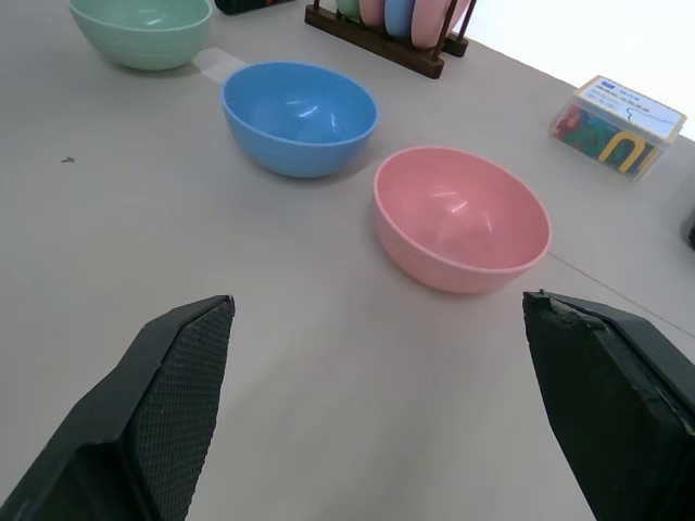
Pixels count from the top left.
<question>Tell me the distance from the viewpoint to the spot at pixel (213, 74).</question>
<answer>45.3 cm</answer>
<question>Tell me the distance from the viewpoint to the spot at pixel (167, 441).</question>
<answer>6.6 cm</answer>
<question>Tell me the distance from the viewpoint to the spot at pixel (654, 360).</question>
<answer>6.4 cm</answer>
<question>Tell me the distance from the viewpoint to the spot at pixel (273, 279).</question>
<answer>29.3 cm</answer>
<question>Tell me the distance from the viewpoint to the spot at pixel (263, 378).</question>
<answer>24.7 cm</answer>
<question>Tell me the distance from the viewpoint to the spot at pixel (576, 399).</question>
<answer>7.8 cm</answer>
